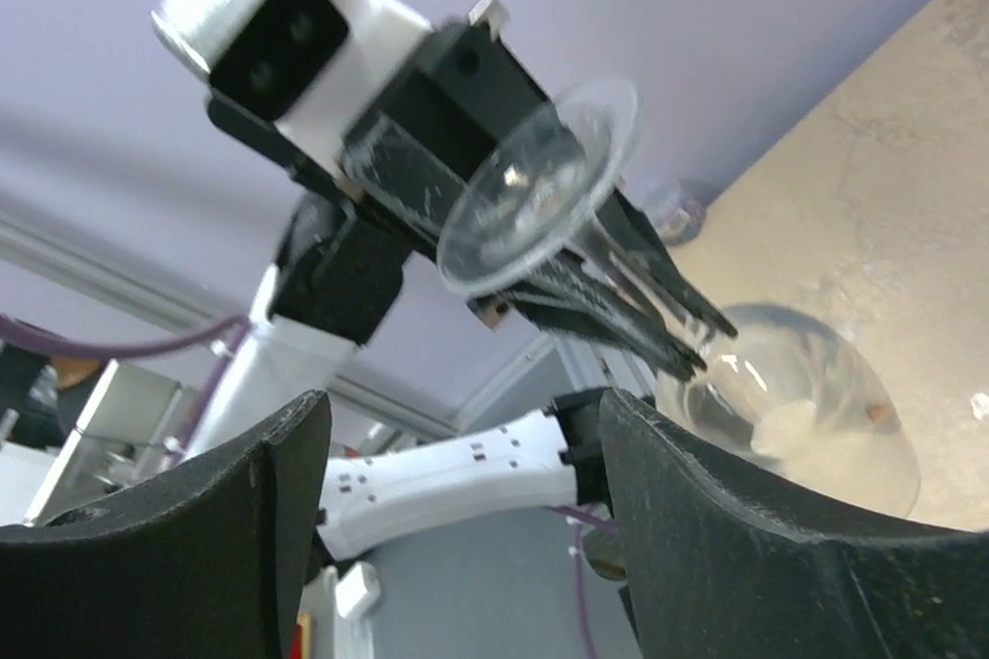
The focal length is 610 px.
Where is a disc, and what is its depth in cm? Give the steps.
Pixel: (540, 185)
Opposite edges: (445, 284), (636, 93)
Apparent span = √((636 − 445)² + (284 − 93)²) = 270 px
Actual span ≈ 6.7 cm
Depth = focal length × actual span / apparent span = 610 × 6.7 / 270 = 15.1 cm
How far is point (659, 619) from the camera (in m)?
0.103
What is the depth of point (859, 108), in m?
0.571
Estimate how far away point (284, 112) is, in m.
0.188
